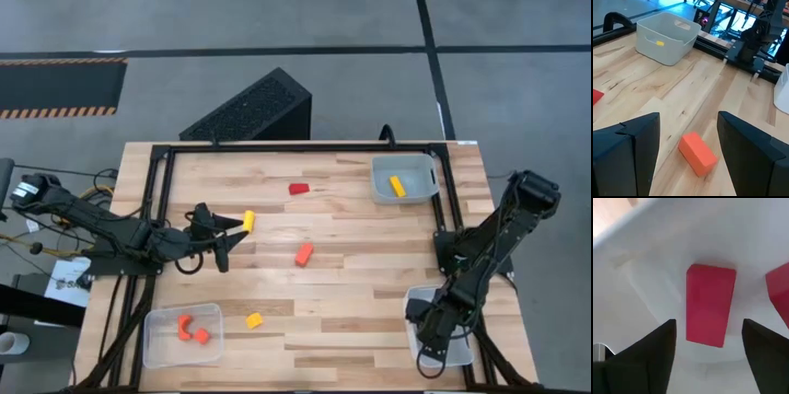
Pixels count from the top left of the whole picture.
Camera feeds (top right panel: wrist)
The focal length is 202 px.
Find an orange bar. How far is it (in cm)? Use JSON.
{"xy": [698, 153], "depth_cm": 31.0}
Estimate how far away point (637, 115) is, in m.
0.382
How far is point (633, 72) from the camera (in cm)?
48.9
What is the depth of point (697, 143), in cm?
32.6
